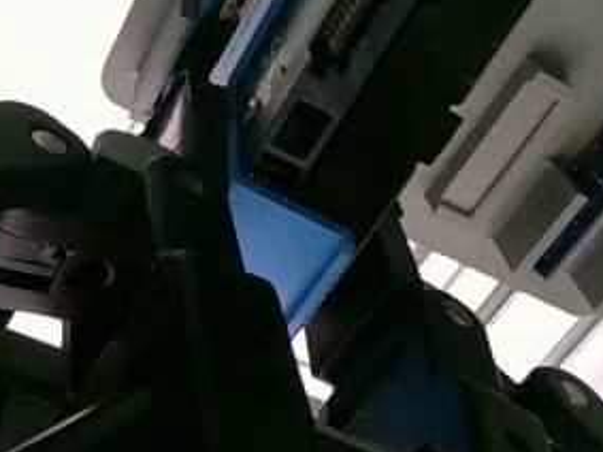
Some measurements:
Looking at the spot at pixel (371, 30) and the spot at pixel (548, 65), what sits nearer the lens is the spot at pixel (371, 30).
Looking through the camera, the spot at pixel (597, 416) is about 124 millimeters away.
From the lens, the spot at pixel (28, 116) is about 110 millimeters away.
Out of the spot at pixel (212, 384) and the spot at pixel (30, 271), closest to the camera is the spot at pixel (212, 384).
The scene depth at the spot at pixel (54, 126) is 113 millimeters.
